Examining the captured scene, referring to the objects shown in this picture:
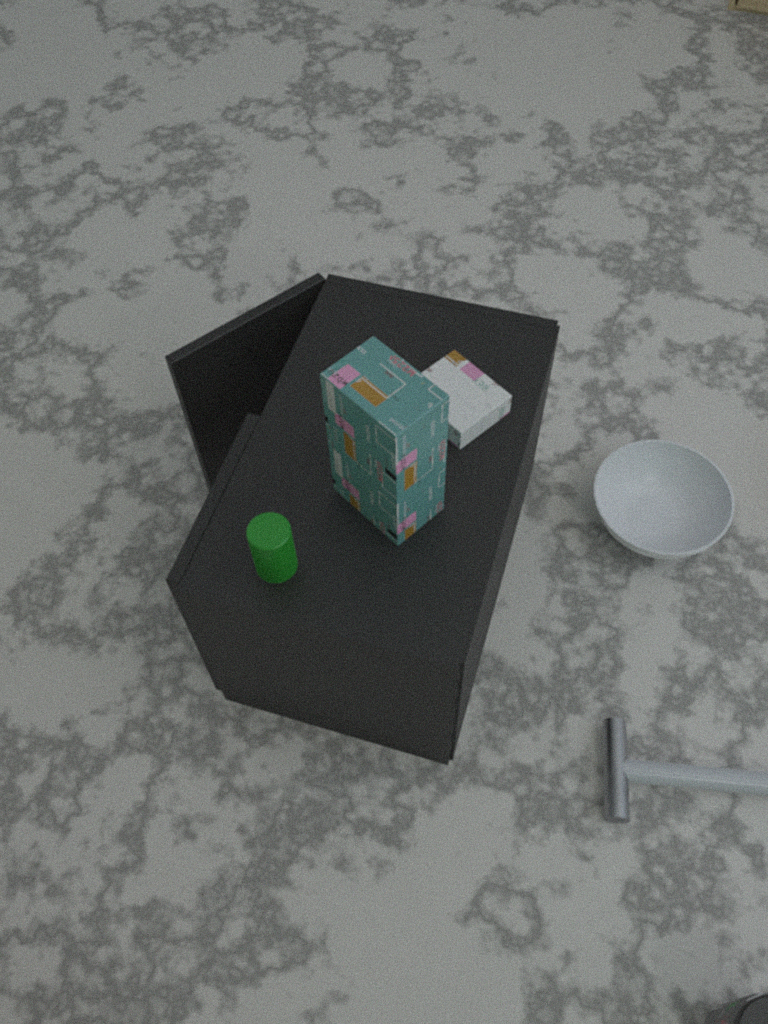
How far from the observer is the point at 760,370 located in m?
1.34

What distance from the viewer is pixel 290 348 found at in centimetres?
112.6

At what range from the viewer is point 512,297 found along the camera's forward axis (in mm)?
1434

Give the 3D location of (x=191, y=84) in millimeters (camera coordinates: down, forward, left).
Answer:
(-804, 1751, 362)

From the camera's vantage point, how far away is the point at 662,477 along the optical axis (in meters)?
1.23

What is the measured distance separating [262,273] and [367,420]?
797 millimetres

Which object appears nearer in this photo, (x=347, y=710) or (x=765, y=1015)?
(x=765, y=1015)

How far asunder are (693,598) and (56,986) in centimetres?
83.0

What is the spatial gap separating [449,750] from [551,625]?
0.22 metres

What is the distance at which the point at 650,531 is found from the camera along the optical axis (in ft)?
3.93

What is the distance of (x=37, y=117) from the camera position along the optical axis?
67.22 inches

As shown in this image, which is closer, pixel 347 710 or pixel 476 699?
pixel 347 710

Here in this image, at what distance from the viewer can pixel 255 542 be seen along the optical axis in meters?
0.81

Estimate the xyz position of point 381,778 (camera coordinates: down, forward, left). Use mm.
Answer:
(298, 1040, 3)

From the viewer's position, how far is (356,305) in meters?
1.05

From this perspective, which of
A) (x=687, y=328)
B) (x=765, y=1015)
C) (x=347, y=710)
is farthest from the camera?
(x=687, y=328)

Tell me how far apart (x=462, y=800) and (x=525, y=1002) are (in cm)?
20.4
